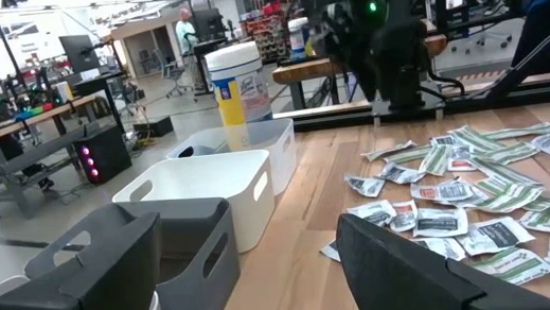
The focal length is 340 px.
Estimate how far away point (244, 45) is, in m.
0.68
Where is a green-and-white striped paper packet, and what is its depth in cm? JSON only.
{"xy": [433, 164], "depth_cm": 48.5}
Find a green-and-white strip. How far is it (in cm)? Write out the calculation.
Pixel: (504, 155)
Edges: (487, 160), (534, 147)
Size in pixels = √((534 − 487)² + (160 − 147)²) = 49 px
Real size ≈ 6.4 cm
Depth = focal length × real size ÷ size in pixels = 340 × 6.4 ÷ 49 = 44.4 cm
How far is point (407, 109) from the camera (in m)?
0.67
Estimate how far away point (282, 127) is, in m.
0.60
